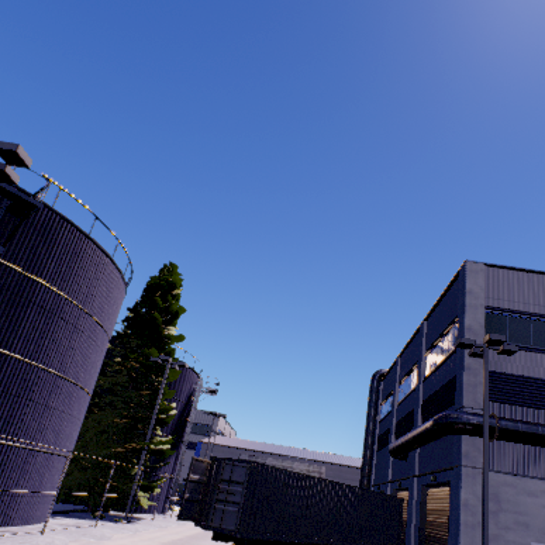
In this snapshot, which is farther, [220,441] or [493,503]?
[220,441]

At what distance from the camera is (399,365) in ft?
118

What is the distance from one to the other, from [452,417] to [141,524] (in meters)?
19.8

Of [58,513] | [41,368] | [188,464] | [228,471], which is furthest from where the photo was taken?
[188,464]

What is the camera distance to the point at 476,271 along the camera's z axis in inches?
867

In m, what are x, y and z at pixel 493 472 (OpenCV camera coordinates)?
(9.44, 8.59, 17.63)

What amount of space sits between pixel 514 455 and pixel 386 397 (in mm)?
22011

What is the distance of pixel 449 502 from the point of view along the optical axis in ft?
61.2

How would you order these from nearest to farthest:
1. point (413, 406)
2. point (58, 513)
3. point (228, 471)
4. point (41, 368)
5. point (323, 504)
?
point (228, 471)
point (323, 504)
point (41, 368)
point (58, 513)
point (413, 406)

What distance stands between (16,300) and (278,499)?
1249cm

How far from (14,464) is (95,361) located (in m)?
6.26

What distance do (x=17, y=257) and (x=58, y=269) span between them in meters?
1.75

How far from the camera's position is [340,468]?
60525 millimetres

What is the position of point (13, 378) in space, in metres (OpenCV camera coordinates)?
(-9.81, 4.20, 17.64)

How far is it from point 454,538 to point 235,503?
9557 mm

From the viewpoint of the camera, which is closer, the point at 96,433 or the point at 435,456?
the point at 435,456

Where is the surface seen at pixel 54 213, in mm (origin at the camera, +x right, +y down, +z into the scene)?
(-8999, -2247, 19989)

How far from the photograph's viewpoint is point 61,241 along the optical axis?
2009 centimetres

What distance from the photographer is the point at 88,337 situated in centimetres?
2170

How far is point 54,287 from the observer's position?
64.3 feet

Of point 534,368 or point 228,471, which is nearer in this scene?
point 228,471

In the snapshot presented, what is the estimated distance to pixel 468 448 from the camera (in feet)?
59.0

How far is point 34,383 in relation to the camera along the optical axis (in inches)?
726
